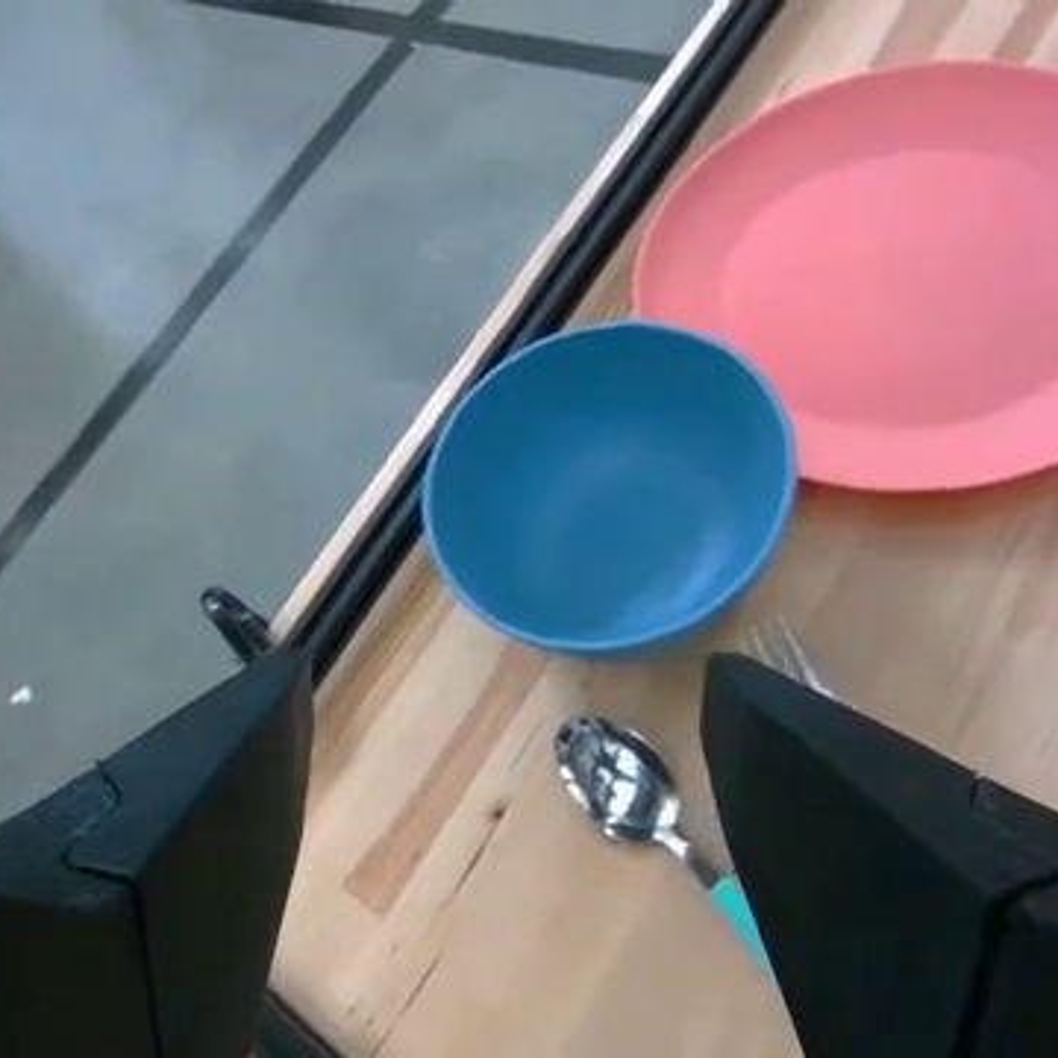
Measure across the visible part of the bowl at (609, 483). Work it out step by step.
Real size ≈ 14.9 cm
Edges: (424, 487), (794, 487)
Size in pixels = 794 − 424 = 370 px
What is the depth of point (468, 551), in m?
0.411
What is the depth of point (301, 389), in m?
1.739
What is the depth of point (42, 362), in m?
2.050
